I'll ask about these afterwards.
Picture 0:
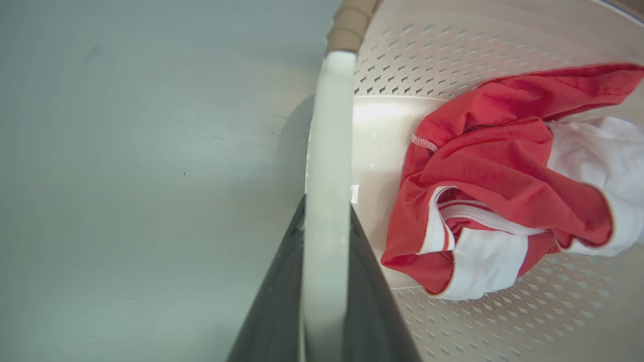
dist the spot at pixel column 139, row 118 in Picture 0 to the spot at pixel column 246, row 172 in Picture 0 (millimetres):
89
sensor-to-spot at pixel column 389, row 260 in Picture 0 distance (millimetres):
196
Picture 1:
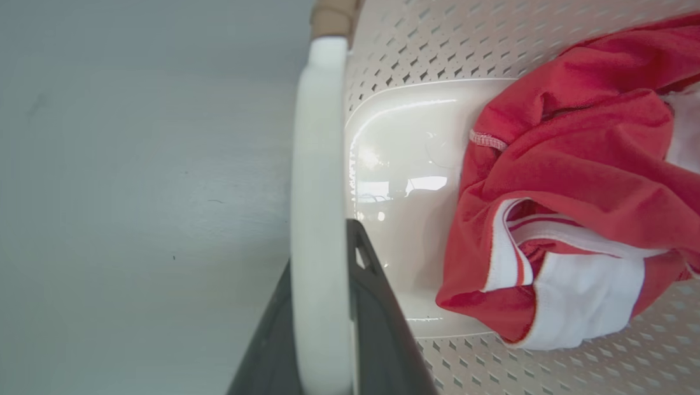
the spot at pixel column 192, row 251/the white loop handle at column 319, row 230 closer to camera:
white loop handle at column 319, row 230
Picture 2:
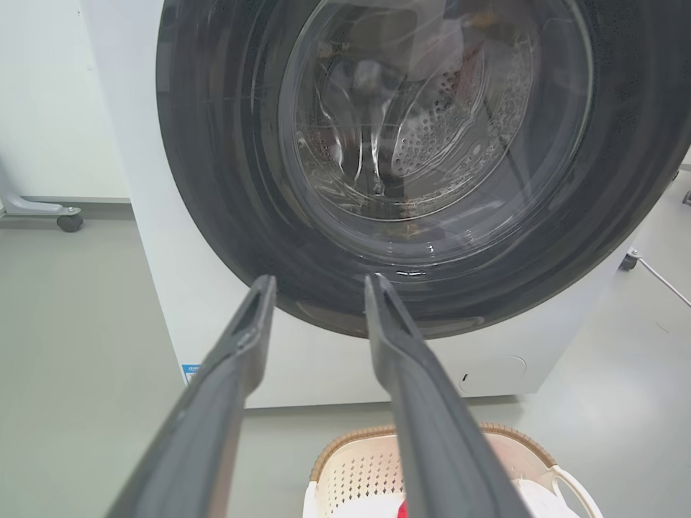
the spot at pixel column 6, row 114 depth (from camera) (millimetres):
713
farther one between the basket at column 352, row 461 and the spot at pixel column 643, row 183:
basket at column 352, row 461
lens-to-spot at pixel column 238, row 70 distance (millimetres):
259
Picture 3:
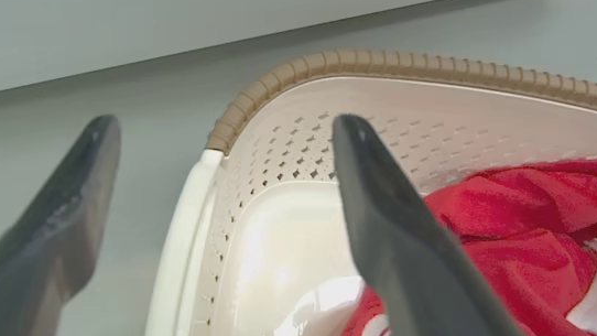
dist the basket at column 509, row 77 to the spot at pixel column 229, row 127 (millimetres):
130
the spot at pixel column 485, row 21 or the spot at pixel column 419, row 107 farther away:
spot at pixel column 485, row 21
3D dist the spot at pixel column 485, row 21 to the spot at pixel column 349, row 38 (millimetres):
109
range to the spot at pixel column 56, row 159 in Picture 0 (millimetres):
174
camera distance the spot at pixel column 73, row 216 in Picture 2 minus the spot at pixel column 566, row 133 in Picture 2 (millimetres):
544
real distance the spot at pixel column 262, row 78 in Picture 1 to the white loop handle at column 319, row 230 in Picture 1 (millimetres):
171
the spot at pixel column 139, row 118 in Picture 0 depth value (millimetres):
185
